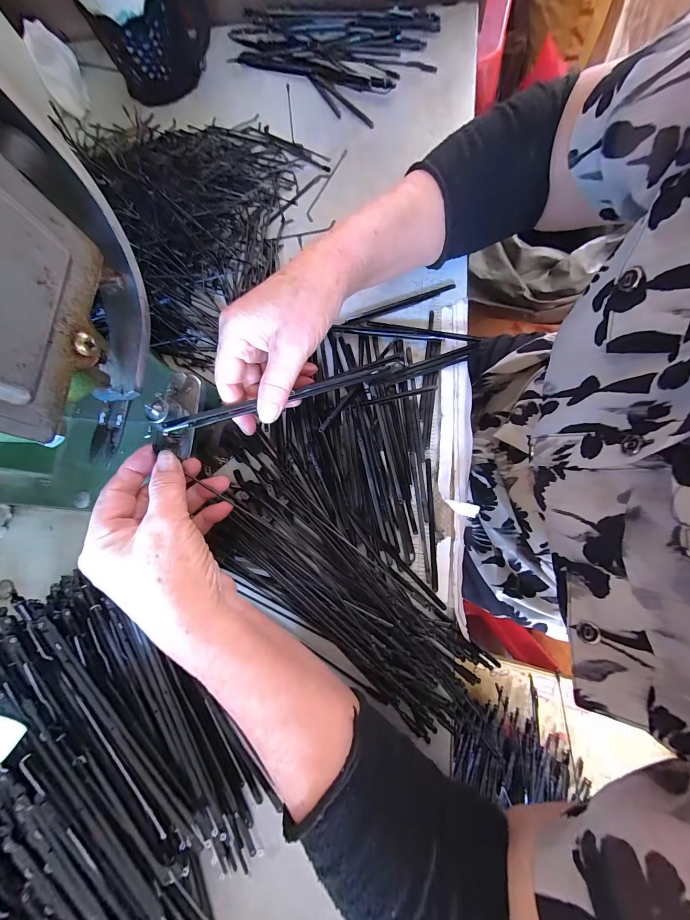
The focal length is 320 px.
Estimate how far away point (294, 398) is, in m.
0.236
